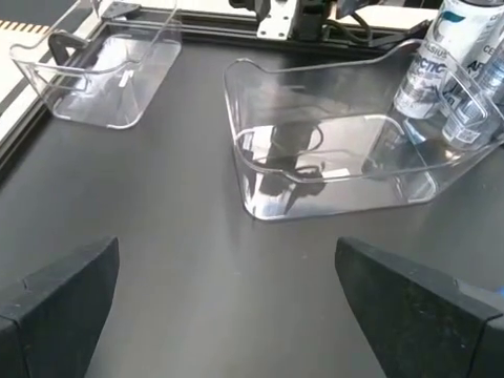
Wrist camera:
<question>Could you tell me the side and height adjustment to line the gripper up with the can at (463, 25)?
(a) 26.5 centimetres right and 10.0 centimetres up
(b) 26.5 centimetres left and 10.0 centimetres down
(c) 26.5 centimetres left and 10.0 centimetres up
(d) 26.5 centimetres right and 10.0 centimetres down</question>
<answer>(a) 26.5 centimetres right and 10.0 centimetres up</answer>
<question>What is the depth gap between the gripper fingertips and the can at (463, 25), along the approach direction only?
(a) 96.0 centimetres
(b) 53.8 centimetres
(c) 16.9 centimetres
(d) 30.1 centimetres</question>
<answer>(d) 30.1 centimetres</answer>
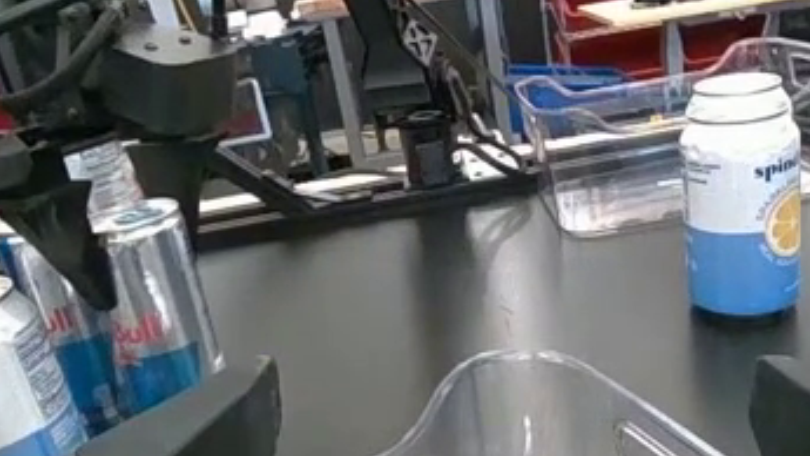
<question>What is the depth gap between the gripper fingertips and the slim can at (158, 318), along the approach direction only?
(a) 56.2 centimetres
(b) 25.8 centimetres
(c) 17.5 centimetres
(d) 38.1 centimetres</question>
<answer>(b) 25.8 centimetres</answer>
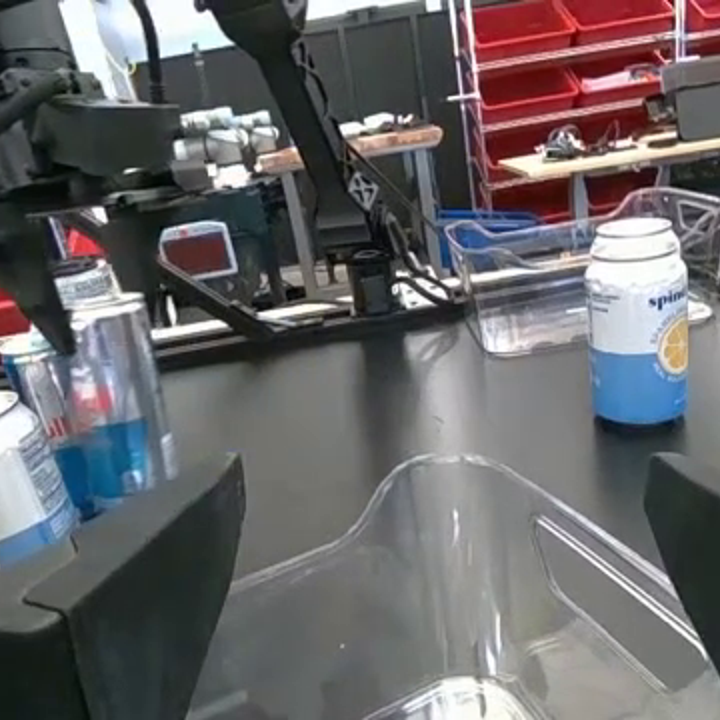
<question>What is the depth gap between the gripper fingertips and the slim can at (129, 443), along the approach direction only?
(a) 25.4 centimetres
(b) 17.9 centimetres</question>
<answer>(a) 25.4 centimetres</answer>
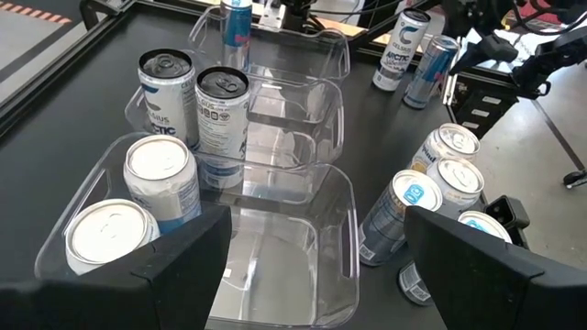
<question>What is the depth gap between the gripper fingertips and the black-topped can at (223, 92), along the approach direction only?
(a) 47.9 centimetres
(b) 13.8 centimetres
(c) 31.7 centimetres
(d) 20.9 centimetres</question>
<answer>(d) 20.9 centimetres</answer>
